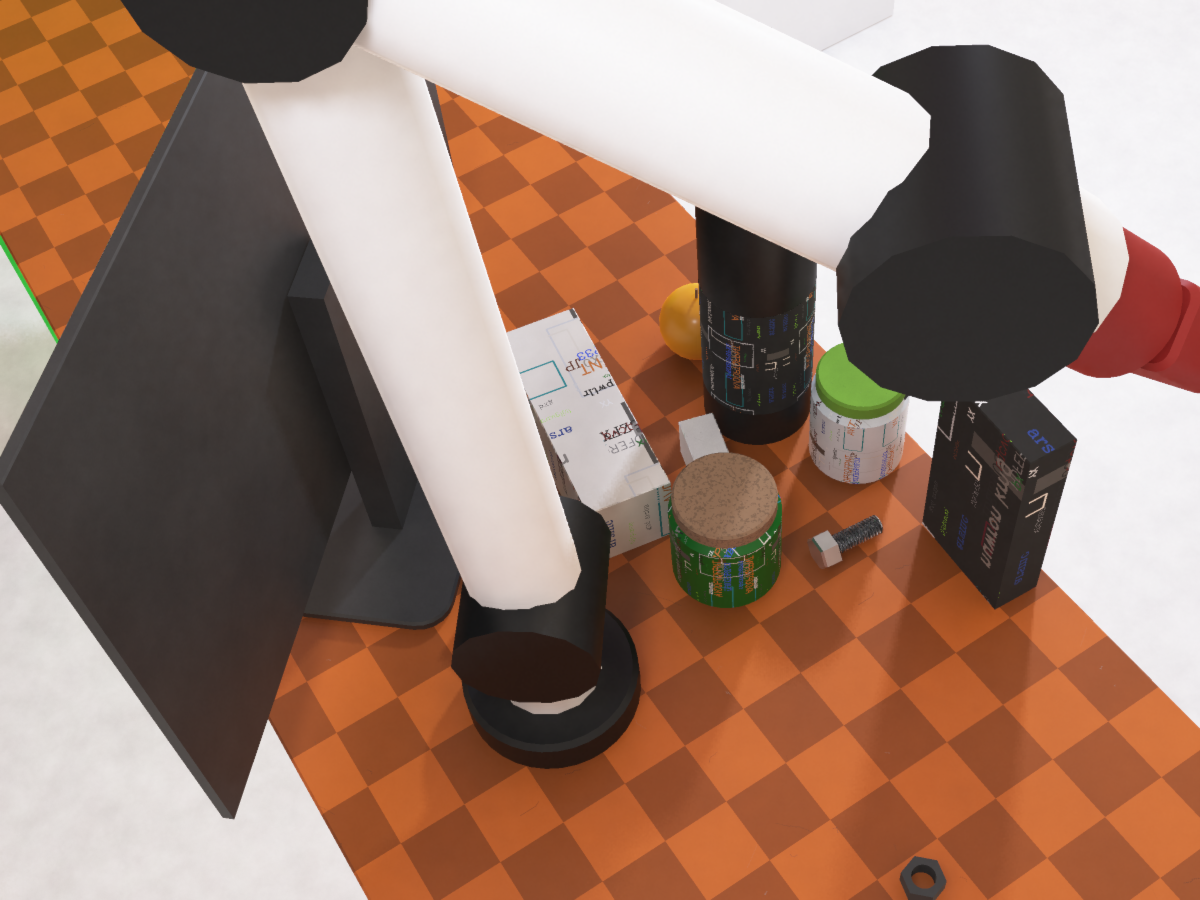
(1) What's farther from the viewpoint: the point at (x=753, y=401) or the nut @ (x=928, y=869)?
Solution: point at (x=753, y=401)
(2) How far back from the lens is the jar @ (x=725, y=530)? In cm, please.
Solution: 106.7
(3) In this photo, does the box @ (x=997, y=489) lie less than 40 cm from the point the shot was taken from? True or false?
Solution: False.
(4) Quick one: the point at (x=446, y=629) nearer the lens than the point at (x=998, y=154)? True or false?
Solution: False.
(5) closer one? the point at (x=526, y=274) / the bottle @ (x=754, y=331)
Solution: bottle @ (x=754, y=331)
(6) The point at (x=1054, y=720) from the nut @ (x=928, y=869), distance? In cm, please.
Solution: 14.9
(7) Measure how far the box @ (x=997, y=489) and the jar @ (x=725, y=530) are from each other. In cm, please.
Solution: 18.8
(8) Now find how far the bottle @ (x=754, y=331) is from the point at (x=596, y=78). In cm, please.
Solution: 56.5
